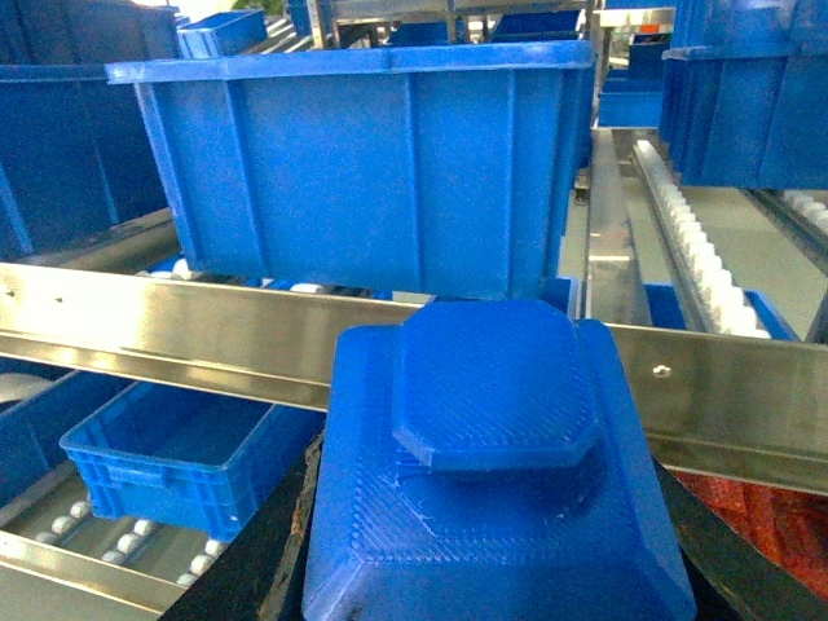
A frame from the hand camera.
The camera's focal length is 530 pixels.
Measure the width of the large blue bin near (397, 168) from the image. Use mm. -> Roughly 168 millimetres
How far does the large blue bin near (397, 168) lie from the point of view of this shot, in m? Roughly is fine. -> Roughly 0.36 metres
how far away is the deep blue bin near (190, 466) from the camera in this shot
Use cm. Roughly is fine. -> Roughly 79 centimetres
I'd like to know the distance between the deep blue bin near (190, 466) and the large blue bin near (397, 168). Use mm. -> Roughly 637 millimetres
